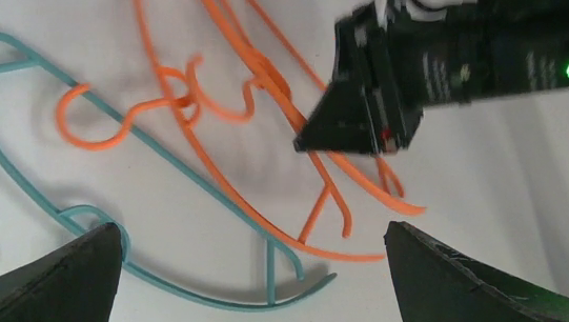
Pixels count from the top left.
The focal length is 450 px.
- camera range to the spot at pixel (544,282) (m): 0.551
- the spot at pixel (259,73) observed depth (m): 0.427
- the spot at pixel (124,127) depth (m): 0.373
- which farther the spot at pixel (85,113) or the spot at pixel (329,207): spot at pixel (329,207)
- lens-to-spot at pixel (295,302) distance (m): 0.405
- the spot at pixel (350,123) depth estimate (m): 0.344
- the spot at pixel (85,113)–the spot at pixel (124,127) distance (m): 0.034
